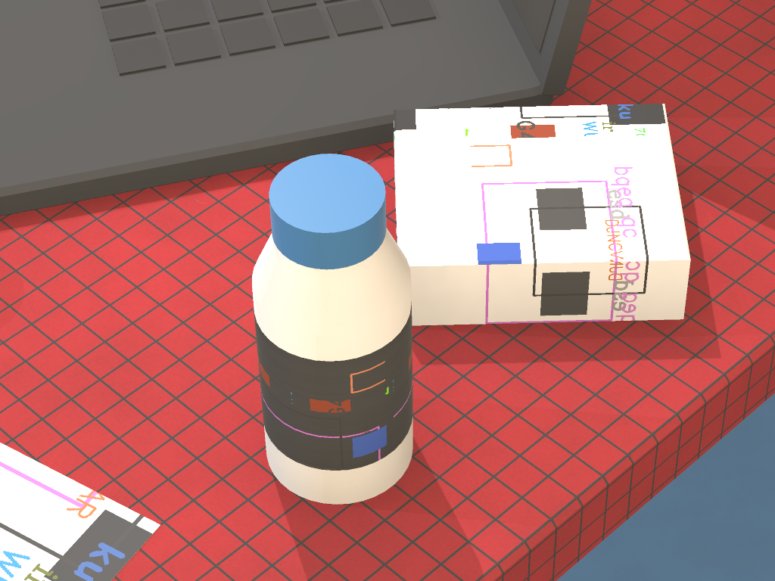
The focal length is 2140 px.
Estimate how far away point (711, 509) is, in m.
1.690
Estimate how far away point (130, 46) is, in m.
0.733
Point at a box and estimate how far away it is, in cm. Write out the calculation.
Position in the image: (540, 214)
Edges: (396, 217), (682, 211)
Apparent size = √((682 - 396)² + (217 - 211)²) = 286 px
Real size ≈ 8.7 cm
Distance from the camera = focal length · real size / apparent size = 2140 · 8.7 / 286 = 65.1 cm
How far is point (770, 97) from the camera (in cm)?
72.9
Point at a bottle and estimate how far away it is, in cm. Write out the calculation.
Position in the image: (334, 333)
Edges: (255, 331), (410, 326)
Apparent size = √((410 - 255)² + (331 - 326)²) = 155 px
Real size ≈ 4.2 cm
Distance from the camera = focal length · real size / apparent size = 2140 · 4.2 / 155 = 58.0 cm
